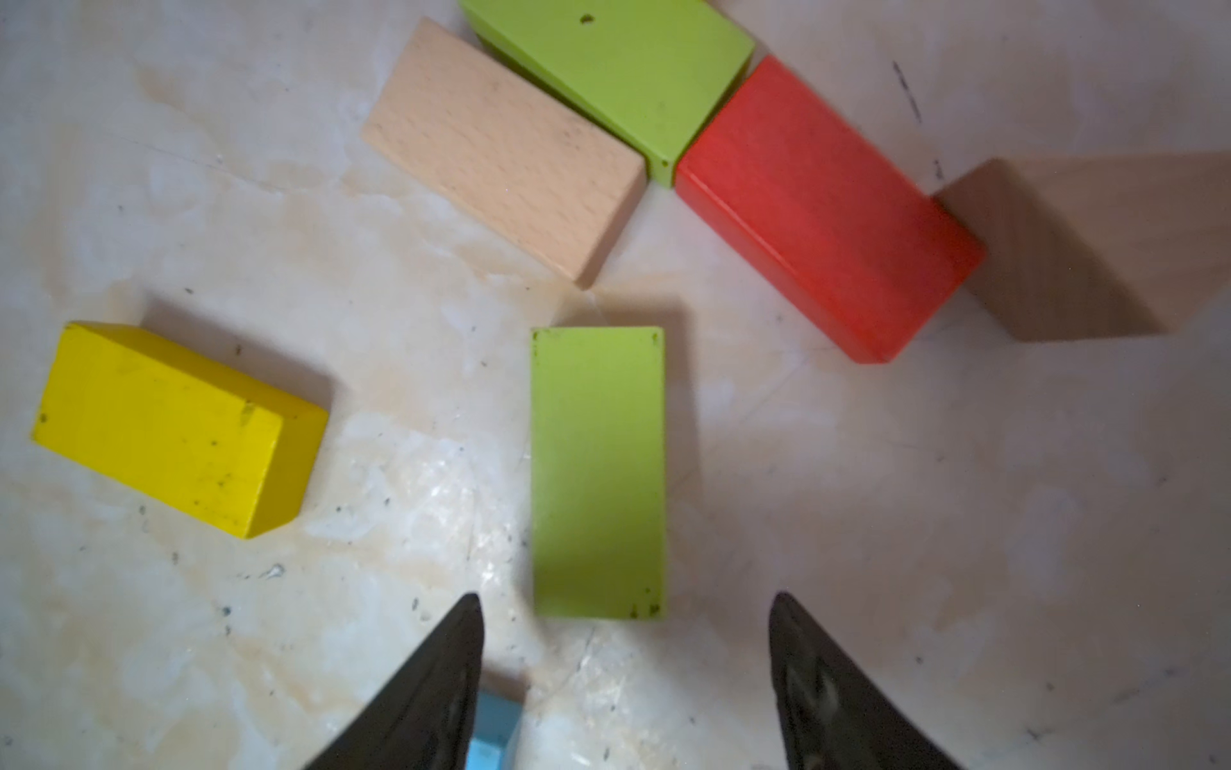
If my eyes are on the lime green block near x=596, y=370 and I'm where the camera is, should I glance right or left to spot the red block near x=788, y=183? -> right
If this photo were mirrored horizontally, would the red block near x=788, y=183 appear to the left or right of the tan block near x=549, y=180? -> left
